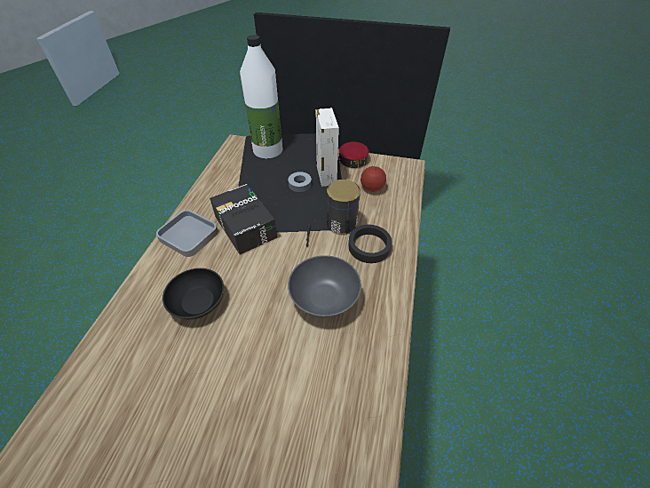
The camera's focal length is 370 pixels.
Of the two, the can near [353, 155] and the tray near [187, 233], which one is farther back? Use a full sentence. Between the can near [353, 155] and the tray near [187, 233], the one lying at greater depth is the can.
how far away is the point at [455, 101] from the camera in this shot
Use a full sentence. Seen from the camera, the point at [455, 101] lies at a depth of 251.8 cm.
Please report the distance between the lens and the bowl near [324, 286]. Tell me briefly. The scene depth at the bowl near [324, 286] is 77.0 cm.
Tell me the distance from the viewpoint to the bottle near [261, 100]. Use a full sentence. The camera is separated from the bottle near [261, 100] by 93.9 cm.
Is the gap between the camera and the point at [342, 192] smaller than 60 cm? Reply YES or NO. NO
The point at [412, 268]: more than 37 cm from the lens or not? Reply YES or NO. YES
